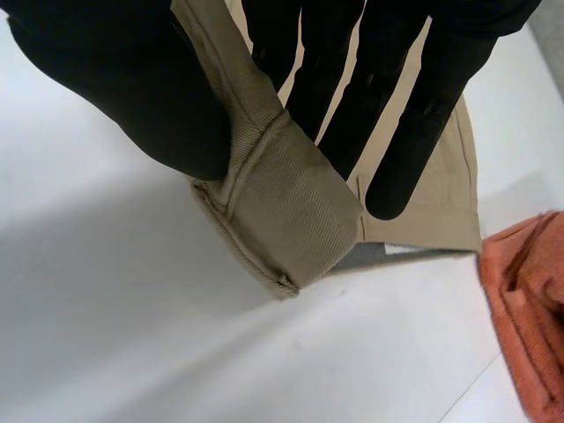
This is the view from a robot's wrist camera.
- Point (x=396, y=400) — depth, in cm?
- approx. 27.1 centimeters
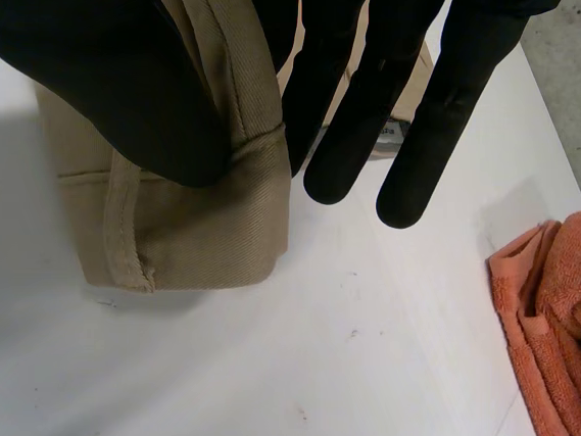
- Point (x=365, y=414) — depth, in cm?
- approx. 22.1 centimeters
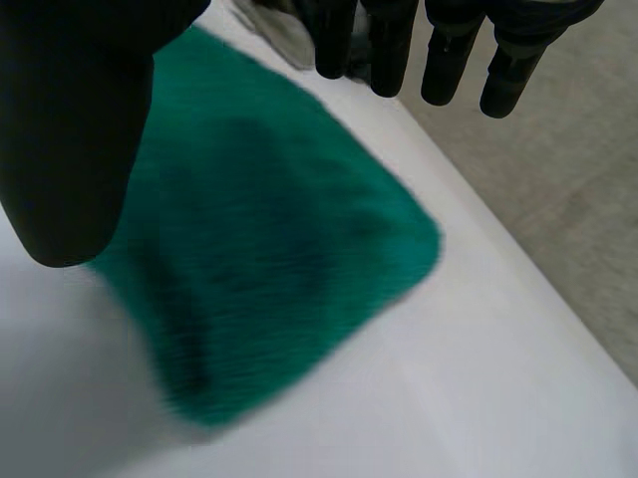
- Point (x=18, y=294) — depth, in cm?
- approx. 13.6 centimeters
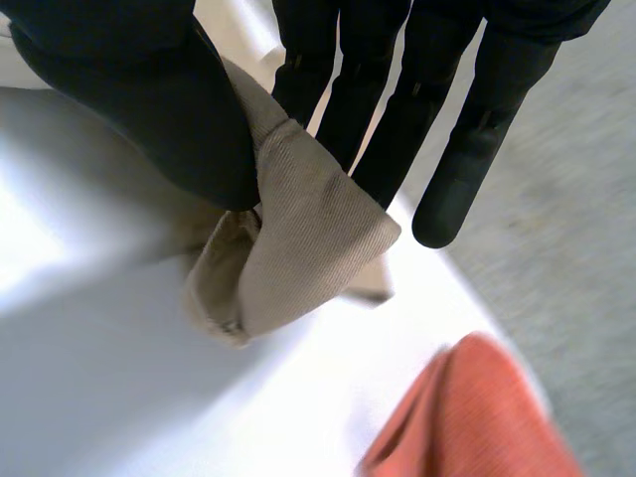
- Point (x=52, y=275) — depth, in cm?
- approx. 17.1 centimeters
